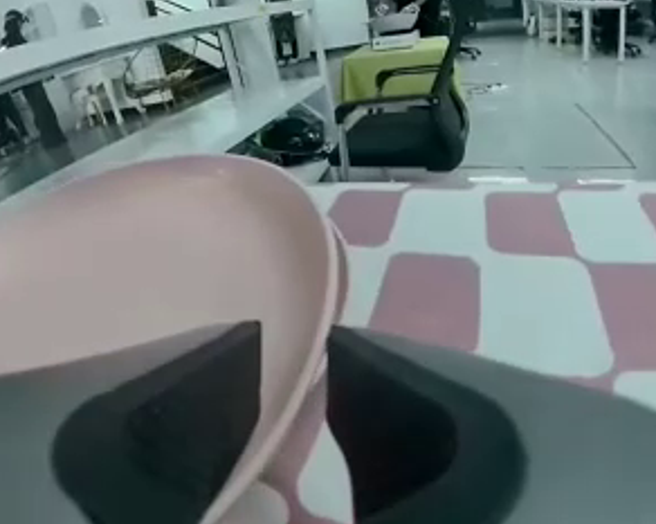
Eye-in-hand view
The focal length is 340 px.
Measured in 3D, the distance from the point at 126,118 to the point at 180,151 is 336 cm.
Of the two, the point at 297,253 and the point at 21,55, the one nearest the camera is the point at 297,253.
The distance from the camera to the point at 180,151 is 93 cm.
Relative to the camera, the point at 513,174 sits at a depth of 168 cm.
